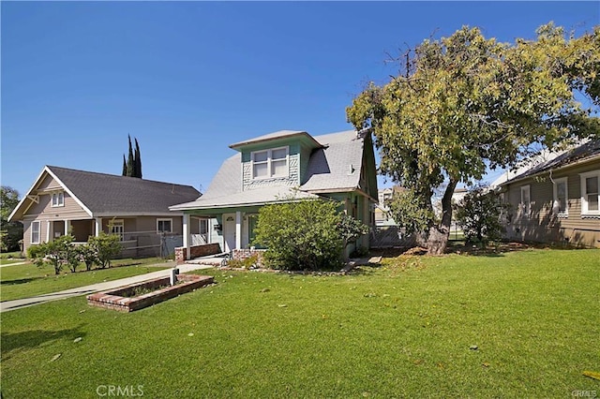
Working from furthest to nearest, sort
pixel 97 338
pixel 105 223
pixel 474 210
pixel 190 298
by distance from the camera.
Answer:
pixel 105 223 → pixel 474 210 → pixel 190 298 → pixel 97 338

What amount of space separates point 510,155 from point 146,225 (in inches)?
945

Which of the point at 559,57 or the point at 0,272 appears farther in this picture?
the point at 0,272

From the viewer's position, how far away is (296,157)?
15.0 m

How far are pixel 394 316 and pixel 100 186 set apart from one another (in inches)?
969

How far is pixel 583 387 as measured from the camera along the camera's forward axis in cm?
298

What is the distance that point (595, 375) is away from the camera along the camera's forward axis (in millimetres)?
3141

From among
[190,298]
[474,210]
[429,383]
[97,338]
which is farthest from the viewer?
[474,210]

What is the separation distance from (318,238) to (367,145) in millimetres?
9465

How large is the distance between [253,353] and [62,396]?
2.19 metres

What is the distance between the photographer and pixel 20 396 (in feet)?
11.2

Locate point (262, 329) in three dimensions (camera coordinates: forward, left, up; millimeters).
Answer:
(4875, 618, -2167)

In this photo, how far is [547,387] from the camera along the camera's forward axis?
299 cm

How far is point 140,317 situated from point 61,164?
81.7ft

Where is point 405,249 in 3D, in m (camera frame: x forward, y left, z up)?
(17.53, -6.33, -3.01)

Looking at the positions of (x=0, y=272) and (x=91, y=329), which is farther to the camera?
(x=0, y=272)

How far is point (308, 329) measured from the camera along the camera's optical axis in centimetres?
478

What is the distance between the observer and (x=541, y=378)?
3137 millimetres

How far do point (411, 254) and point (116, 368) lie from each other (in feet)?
44.6

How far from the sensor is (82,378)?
366cm

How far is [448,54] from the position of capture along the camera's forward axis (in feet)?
45.0

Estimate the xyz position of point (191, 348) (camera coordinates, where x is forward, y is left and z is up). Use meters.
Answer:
(4.25, 1.58, -2.18)

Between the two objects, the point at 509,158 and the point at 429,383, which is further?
the point at 509,158
